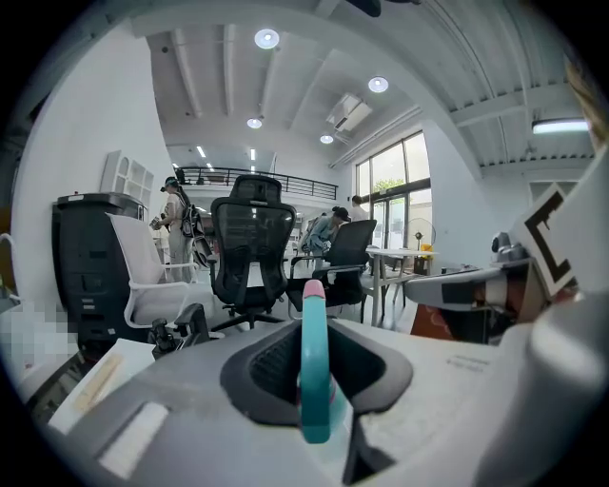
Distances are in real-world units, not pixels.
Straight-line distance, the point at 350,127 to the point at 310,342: 6.259 m.
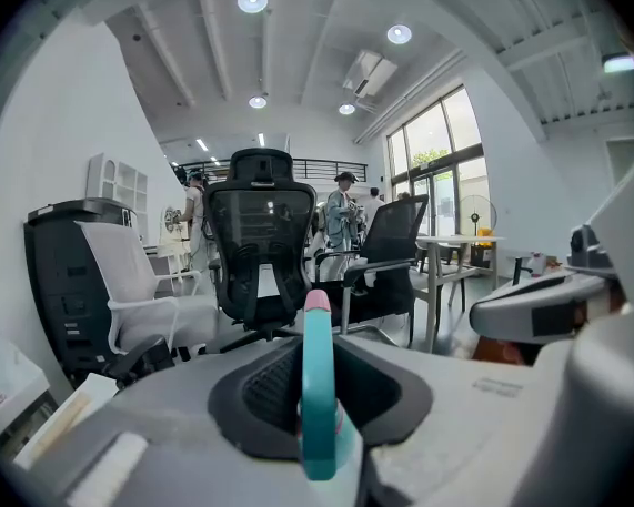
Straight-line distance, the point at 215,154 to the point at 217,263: 5.950 m.
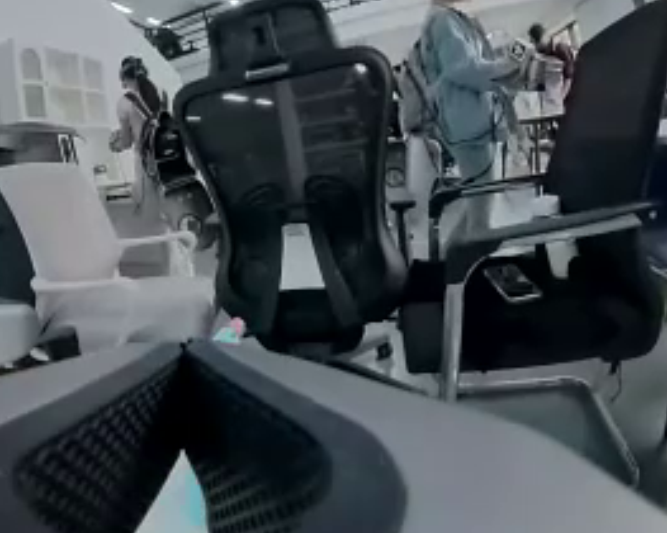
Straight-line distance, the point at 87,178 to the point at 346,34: 4.619 m.
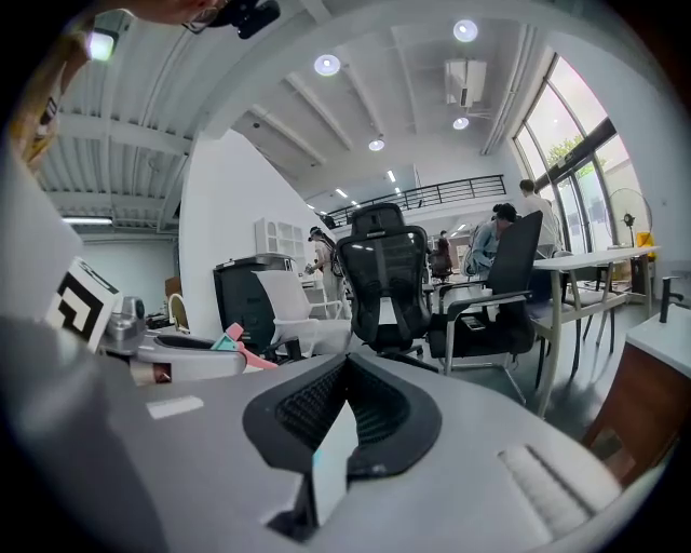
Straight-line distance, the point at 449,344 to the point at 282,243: 2.872 m.
